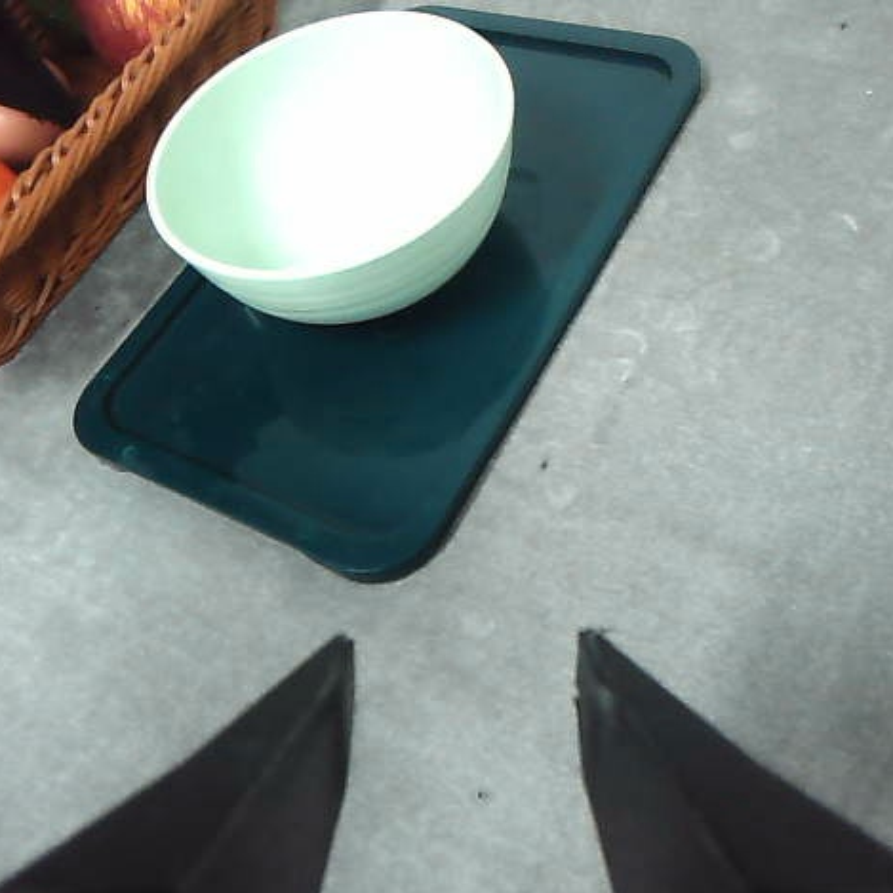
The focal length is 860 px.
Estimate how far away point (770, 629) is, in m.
0.249
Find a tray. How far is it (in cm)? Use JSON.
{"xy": [341, 438], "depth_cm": 30.8}
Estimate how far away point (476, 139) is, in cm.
32.0
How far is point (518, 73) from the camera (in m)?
0.387
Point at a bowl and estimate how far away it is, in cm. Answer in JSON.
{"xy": [324, 179], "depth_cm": 35.3}
